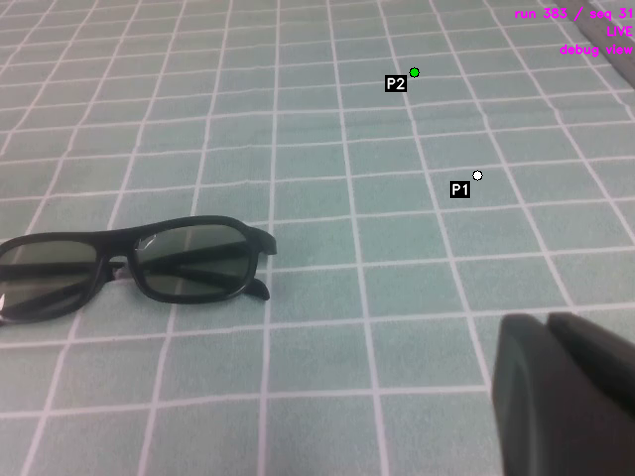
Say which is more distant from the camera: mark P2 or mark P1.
Mark P2 is the more distant one.

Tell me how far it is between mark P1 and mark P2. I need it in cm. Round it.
~15cm

